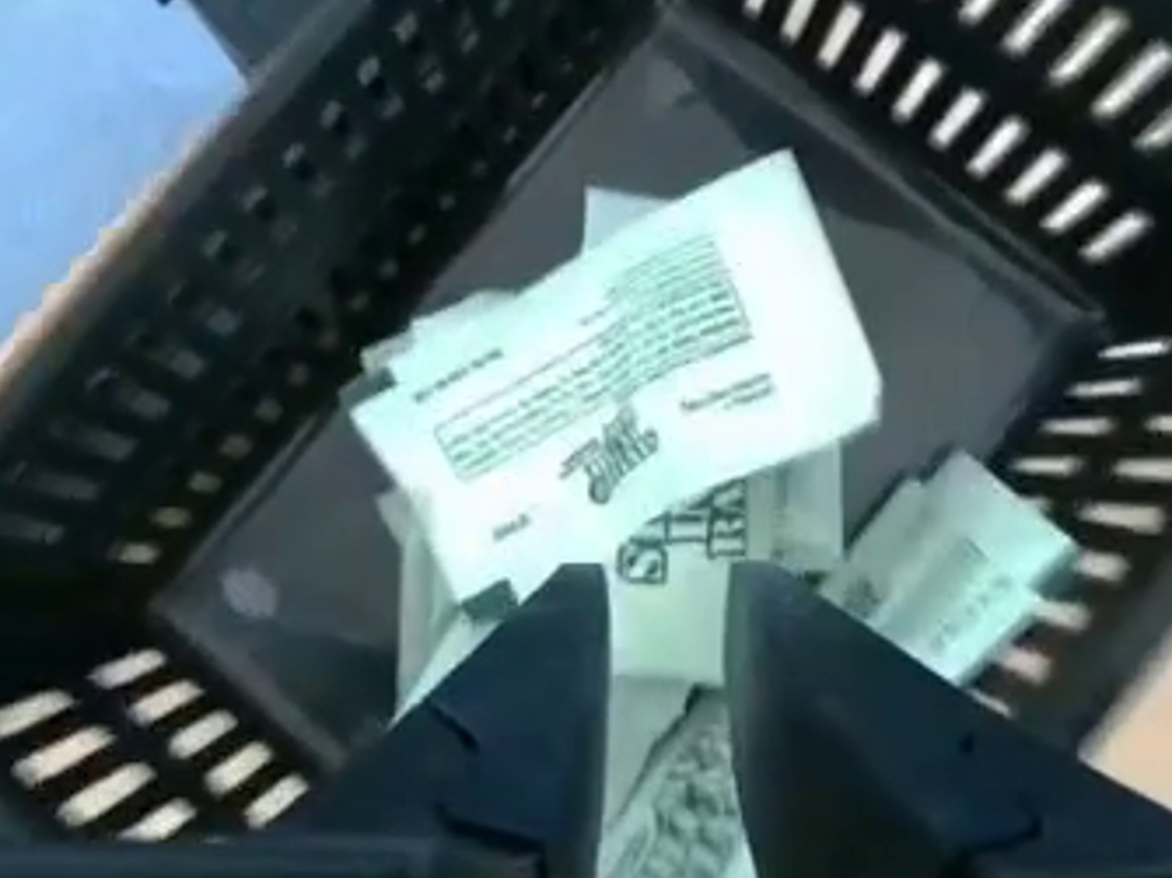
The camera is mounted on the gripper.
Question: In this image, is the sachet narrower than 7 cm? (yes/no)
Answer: Yes.

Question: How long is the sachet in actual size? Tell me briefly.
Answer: Maybe 6.2 cm.

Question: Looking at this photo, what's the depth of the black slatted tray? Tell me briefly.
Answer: 14.3 cm from the camera.

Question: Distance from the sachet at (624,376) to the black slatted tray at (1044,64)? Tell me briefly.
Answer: About 6.7 cm apart.

